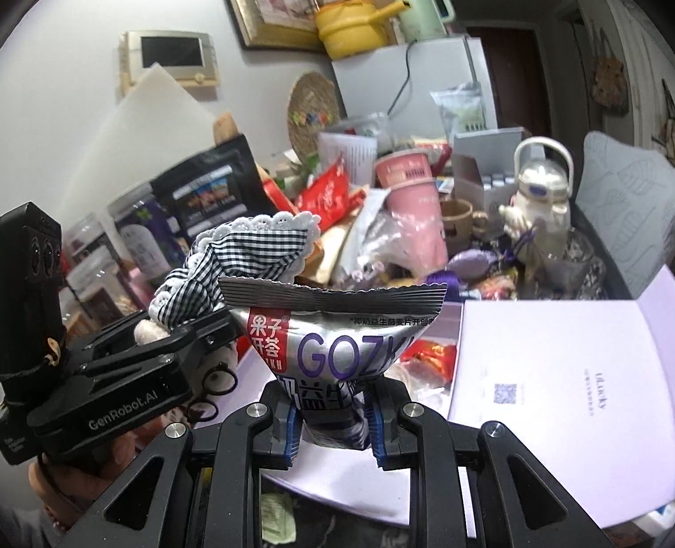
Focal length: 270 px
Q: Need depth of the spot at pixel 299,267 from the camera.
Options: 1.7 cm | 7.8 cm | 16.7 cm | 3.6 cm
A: 16.7 cm
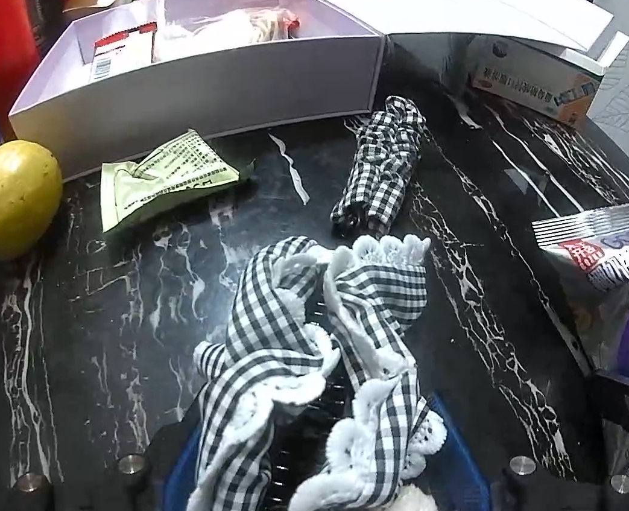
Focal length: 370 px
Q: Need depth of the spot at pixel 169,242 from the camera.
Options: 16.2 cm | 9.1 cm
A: 16.2 cm
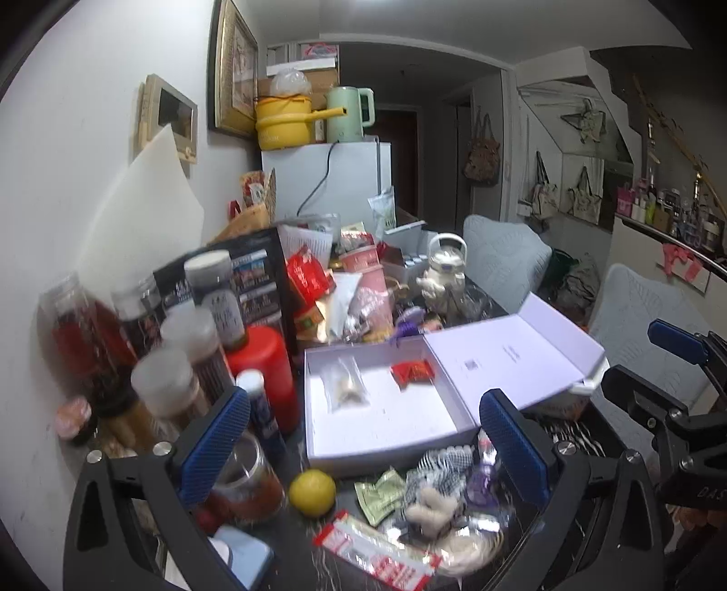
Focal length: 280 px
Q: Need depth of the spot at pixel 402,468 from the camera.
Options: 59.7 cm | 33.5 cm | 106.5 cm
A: 33.5 cm
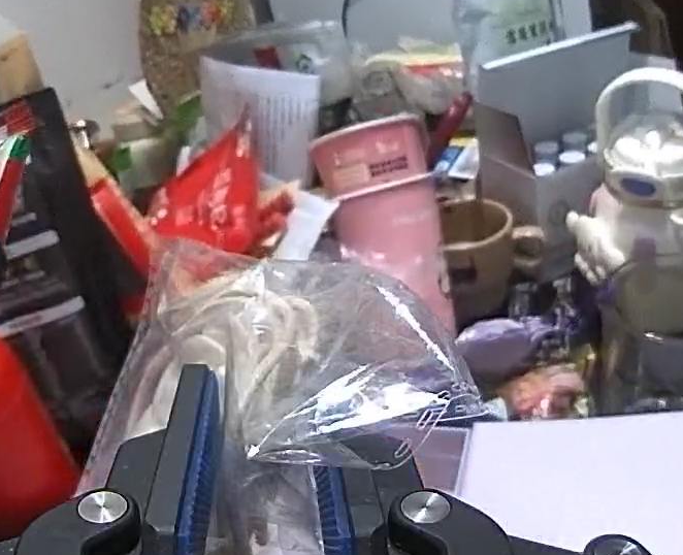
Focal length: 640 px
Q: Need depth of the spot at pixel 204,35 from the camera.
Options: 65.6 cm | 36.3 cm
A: 65.6 cm
